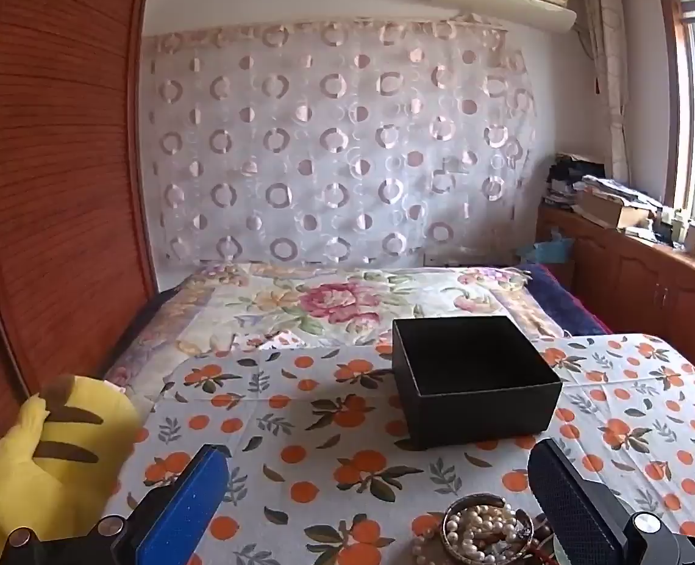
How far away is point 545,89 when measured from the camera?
74.87 inches

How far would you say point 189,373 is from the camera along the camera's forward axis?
390 millimetres

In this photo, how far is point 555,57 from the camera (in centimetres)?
182.0

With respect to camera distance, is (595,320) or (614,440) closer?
(614,440)

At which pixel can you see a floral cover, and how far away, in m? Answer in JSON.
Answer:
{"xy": [342, 301], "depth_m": 1.240}

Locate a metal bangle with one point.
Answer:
(486, 529)

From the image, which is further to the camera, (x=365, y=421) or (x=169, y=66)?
(x=169, y=66)

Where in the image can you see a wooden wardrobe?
(13, 169)

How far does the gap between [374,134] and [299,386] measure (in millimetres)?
1904

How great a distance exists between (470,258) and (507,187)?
0.510 metres

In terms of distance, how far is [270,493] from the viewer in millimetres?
241

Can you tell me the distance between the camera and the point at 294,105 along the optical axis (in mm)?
1932

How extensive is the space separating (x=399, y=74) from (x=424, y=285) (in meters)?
1.320

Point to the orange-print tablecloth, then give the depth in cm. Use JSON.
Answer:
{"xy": [317, 536], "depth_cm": 20.7}

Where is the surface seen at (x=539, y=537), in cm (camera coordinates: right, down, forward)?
(12.4, 16.2, 17.8)

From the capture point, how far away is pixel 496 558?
16.3 centimetres

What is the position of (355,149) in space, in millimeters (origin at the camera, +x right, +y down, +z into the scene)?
(36, -756, 2033)

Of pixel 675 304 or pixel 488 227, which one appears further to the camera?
pixel 488 227

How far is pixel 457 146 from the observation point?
2.030m

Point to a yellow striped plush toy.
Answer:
(43,475)

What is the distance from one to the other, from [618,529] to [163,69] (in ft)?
8.143

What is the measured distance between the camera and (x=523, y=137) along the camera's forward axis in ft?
6.564

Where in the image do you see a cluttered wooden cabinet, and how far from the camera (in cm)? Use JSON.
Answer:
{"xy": [684, 267], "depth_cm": 103.5}
